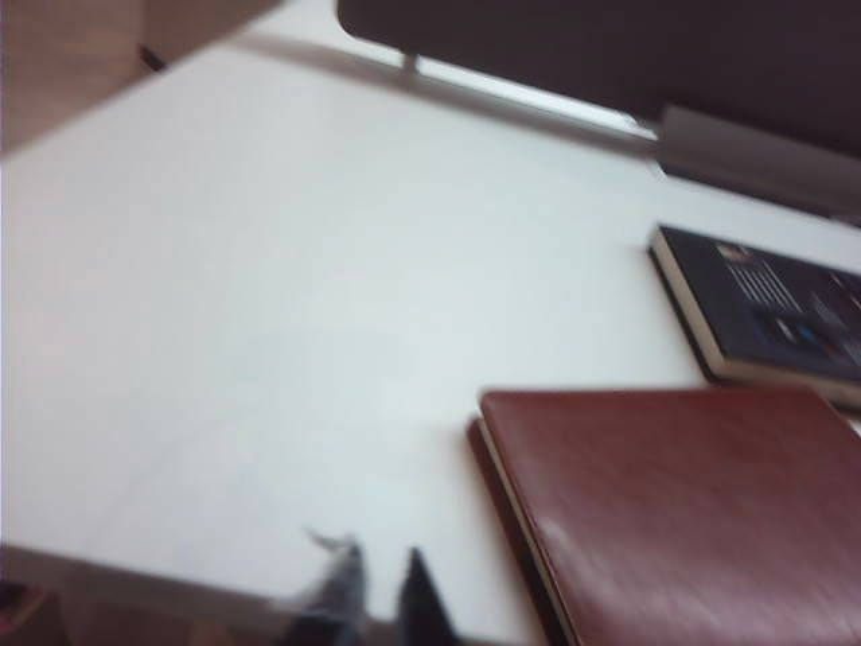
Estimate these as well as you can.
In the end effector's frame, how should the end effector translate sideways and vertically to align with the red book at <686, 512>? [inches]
right by 4.4 / down by 4.6
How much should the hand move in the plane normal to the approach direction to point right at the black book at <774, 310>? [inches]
right by 9.3 / down by 4.6
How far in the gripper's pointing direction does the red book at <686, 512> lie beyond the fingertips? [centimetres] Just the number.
12.5
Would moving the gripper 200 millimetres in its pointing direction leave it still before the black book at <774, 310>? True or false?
true
